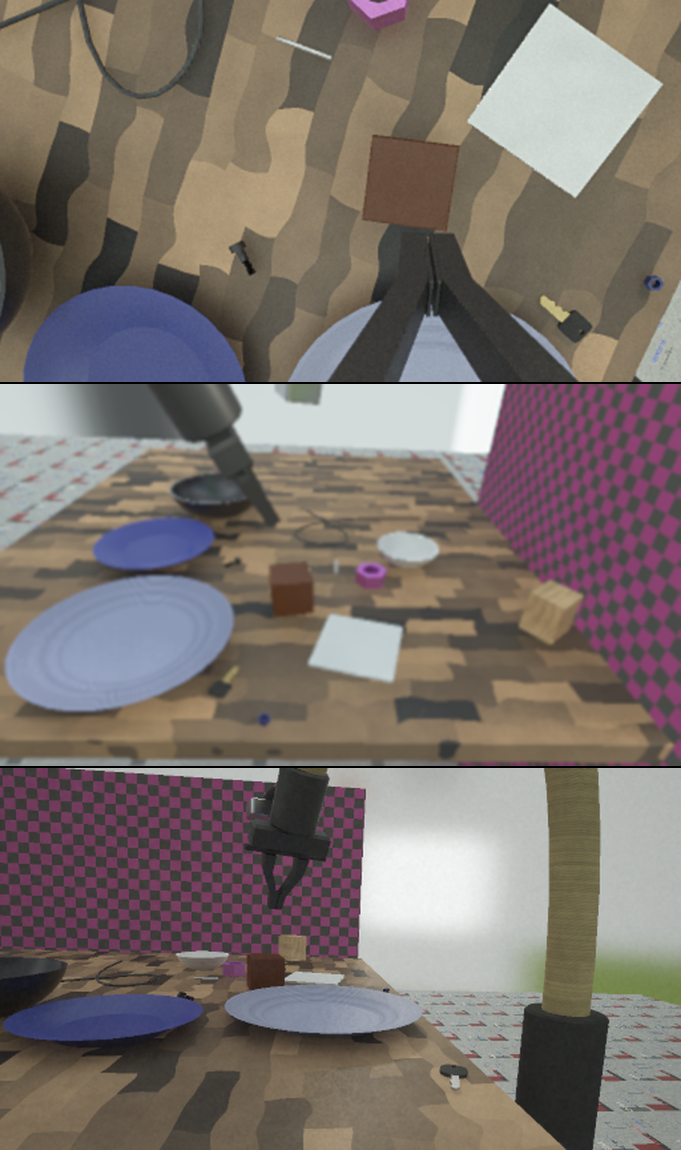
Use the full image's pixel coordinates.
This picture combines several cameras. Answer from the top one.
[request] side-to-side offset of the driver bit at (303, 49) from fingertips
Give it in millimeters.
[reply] left by 72 mm
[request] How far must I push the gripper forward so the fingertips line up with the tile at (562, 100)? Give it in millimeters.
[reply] 136 mm
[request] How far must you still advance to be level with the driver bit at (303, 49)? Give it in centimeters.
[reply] 16.3 cm
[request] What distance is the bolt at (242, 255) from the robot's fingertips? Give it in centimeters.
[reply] 17.6 cm
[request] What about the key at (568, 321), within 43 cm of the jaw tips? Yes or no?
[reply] yes
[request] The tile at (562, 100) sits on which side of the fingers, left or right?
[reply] right
